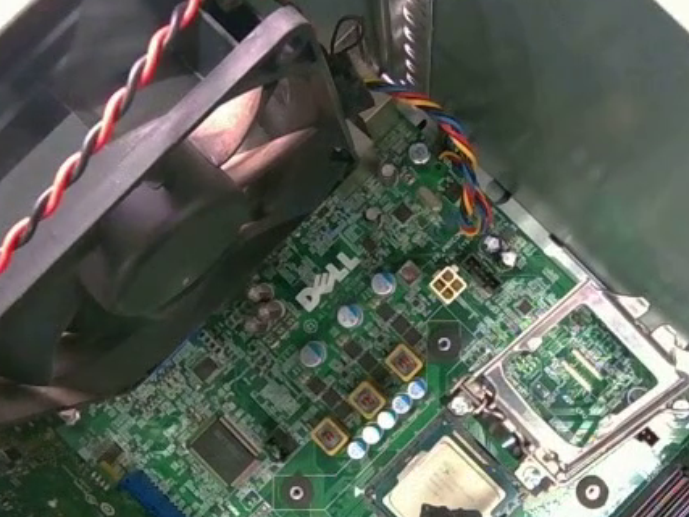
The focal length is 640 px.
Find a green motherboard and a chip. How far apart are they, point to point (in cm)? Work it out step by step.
Green motherboard: at (294, 435), depth ≈ 23.2 cm
Chip: at (223, 446), depth ≈ 23.0 cm
Gap across the image ≈ 2.6 cm
Depth gap = 23.2 - 23.0 = 0.2 cm
Straight-line distance = sqrt(gap across the image^2 + depth gap^2) = sqrt(2.6^2 + 0.2^2) = 2.6 cm
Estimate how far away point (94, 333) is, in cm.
15.8
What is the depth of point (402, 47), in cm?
20.4
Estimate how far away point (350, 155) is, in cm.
17.3
